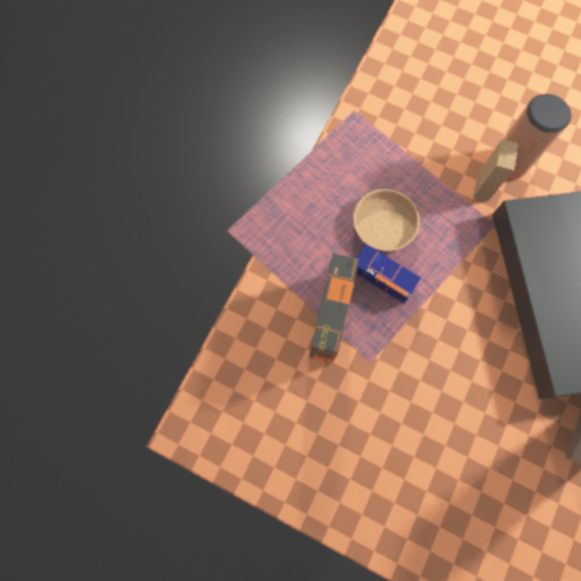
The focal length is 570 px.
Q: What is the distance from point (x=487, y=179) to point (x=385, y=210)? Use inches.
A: 5.3
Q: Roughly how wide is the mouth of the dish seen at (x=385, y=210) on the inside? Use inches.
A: 3.3
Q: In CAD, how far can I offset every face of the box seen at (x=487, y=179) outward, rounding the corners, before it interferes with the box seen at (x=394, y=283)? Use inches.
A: 5.9
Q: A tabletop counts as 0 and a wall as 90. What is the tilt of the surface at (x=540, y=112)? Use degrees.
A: 1
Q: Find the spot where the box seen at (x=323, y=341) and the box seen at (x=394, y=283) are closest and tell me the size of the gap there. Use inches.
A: 0.3
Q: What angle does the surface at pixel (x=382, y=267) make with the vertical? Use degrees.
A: 90
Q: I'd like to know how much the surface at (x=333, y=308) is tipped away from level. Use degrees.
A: 0
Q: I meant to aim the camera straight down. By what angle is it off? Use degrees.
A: 15
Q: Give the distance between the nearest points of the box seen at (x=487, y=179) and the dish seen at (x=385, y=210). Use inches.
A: 3.4
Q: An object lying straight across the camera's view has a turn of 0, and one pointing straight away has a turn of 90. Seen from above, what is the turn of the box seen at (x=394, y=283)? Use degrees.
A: 33
